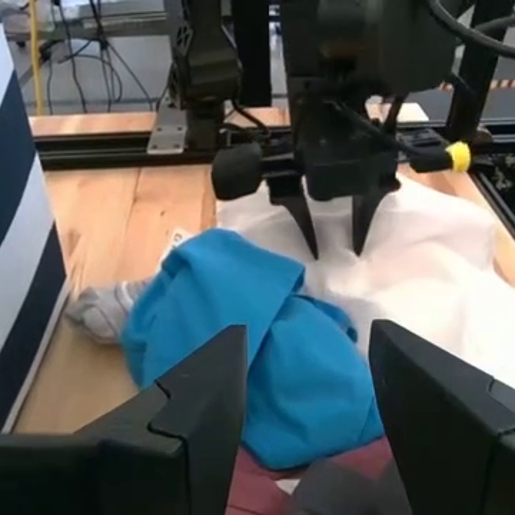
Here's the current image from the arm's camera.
so is the white garment at column 422, row 281 left of the tool tip or what
Return a boolean.
False
Do you need to move left to be aligned with the blue-grey cloth at column 226, row 283? Return a boolean.
True
Determine the axial distance between the fingertips and the blue-grey cloth at column 226, row 283. Use centimetres. Tell me briefly.
About 22.7 centimetres, forward only.
What's the remaining forward stroke to the white garment at column 422, row 281? Use centimetres. Answer in a sentence.
It's 30.2 centimetres.
